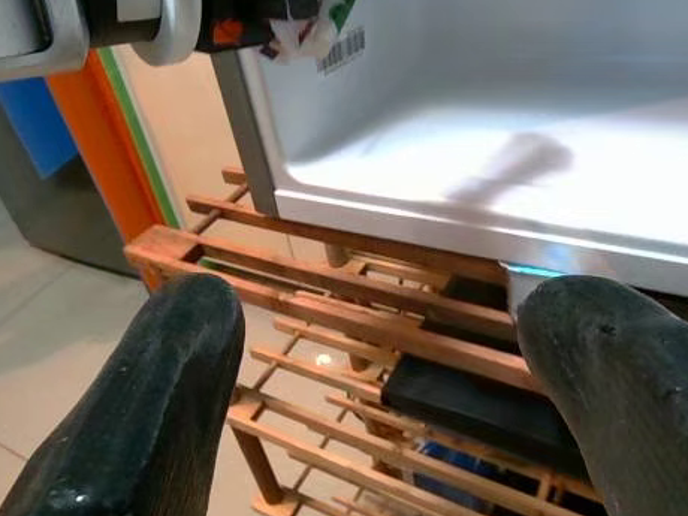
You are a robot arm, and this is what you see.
depth of the surface at <204, 427>: 7.7 centimetres
the surface at <301, 41> depth: 25.8 centimetres
camera depth of the surface at <359, 135>: 44.1 centimetres
the surface at <510, 479> depth estimate: 46.2 centimetres
line length the surface at <510, 45> to the surface at <359, 135>: 14.7 centimetres
